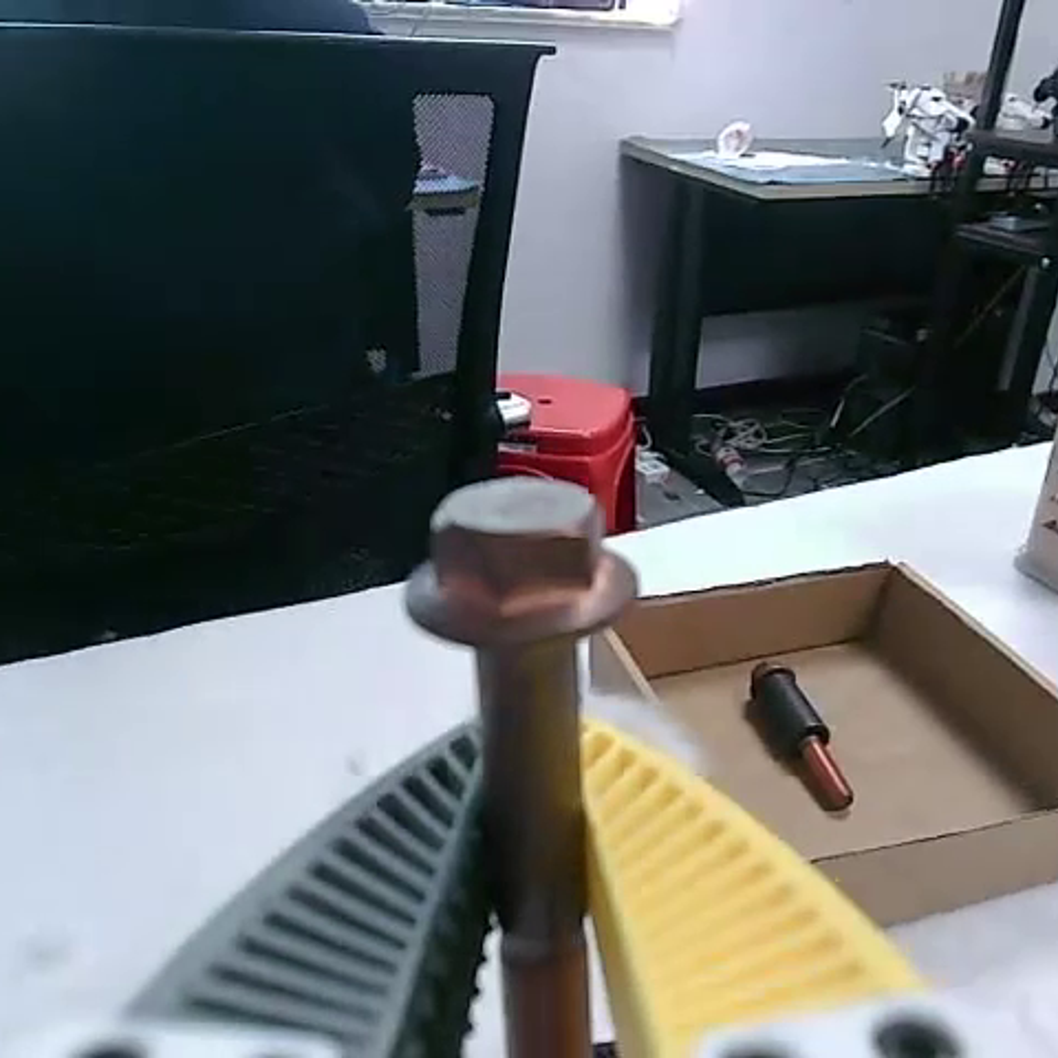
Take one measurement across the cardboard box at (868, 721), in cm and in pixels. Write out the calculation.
Actual size ≈ 17.2 cm
Edges: (713, 591), (1056, 879)
Size in the image = √((1056 - 713)² + (879 - 591)²) = 448 px
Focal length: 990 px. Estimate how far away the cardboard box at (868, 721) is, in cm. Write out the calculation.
Depth = focal length · actual size / size in the image = 990 · 17.2 / 448 = 38.0 cm
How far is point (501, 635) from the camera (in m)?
0.093
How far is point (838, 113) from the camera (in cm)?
240.8
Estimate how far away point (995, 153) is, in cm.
184.0
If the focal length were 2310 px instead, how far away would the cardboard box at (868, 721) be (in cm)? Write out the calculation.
Depth = focal length · actual size / size in the image = 2310 · 17.2 / 448 = 88.7 cm
